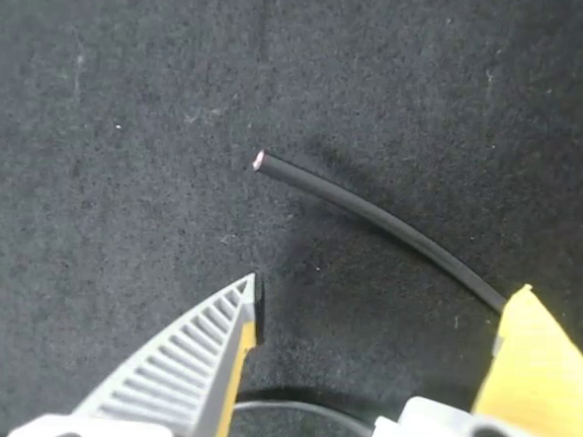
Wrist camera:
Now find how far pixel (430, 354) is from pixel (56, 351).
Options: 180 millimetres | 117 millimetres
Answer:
117 millimetres
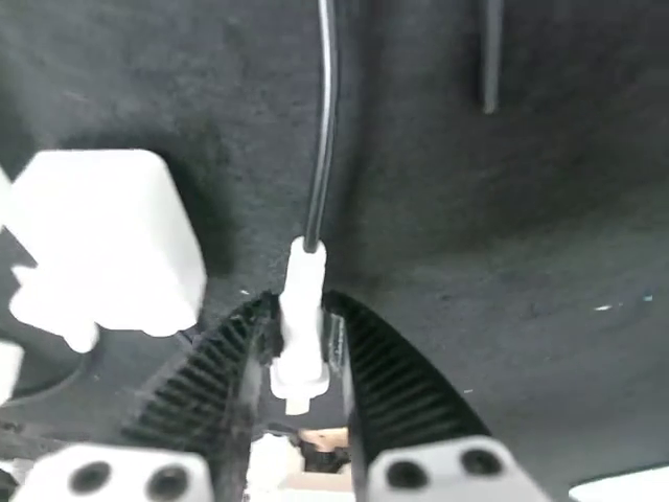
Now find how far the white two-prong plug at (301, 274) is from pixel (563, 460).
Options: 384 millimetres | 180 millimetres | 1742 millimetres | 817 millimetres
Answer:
180 millimetres
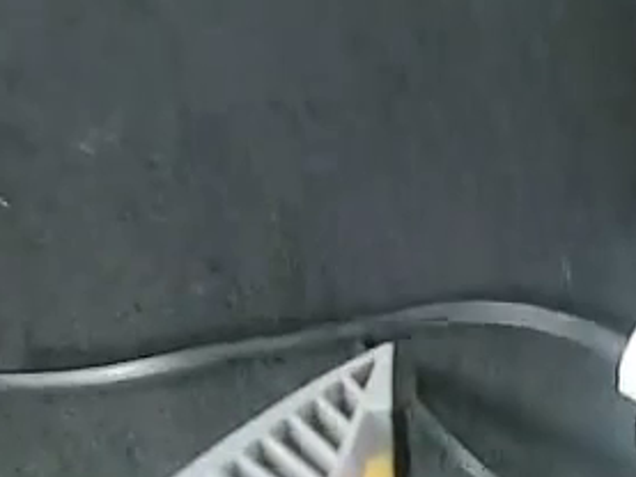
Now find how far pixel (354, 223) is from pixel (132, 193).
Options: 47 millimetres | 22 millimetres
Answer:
47 millimetres
